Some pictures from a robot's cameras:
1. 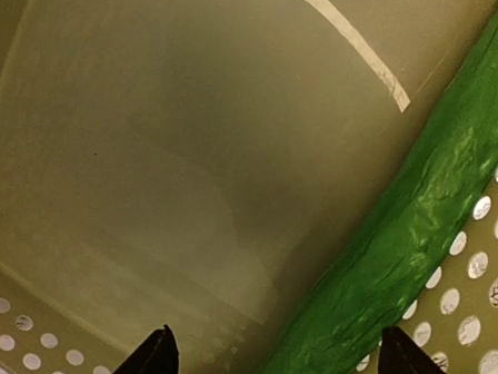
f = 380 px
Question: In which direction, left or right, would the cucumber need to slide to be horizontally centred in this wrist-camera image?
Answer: left

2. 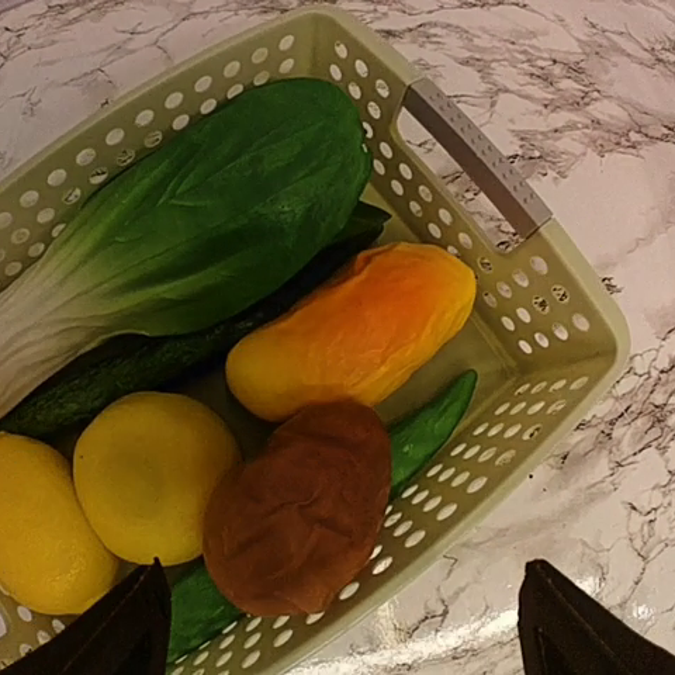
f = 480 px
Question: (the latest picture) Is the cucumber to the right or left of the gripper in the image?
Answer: left

